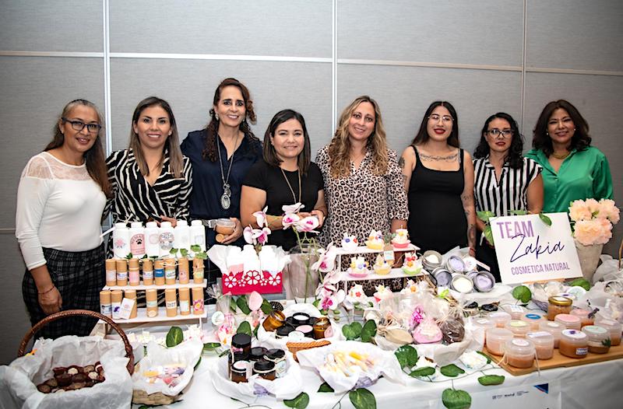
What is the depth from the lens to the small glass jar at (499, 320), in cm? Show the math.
Opposite edges: (487, 317), (511, 319)
Real size across the line of sight: about 9.2 cm
Apparent size = sqrt((511 - 487)^2 + (319 - 317)^2) = 24 px
Focal length: about 470 px
Depth = focal length * real size / apparent size = 470 * 9.2 / 24 = 180.2 cm
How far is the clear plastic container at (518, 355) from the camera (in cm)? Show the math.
Opposite edges: (504, 353), (535, 353)
Real size across the line of sight: about 10.5 cm
Apparent size = 535 - 504 = 31 px
Depth = focal length * real size / apparent size = 470 * 10.5 / 31 = 159.2 cm
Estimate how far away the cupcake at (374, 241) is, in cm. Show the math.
Opposite edges: (374, 229), (374, 249)
Real size across the line of sight: about 9.0 cm
Apparent size = 249 - 229 = 20 px
Depth = focal length * real size / apparent size = 470 * 9.0 / 20 = 211.5 cm
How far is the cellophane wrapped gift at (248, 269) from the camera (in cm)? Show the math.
Opposite edges: (207, 257), (289, 256)
Real size across the line of sight: about 32.9 cm
Apparent size = sqrt((289 - 207)^2 + (257 - 256)^2) = 82 px
Depth = focal length * real size / apparent size = 470 * 32.9 / 82 = 188.6 cm
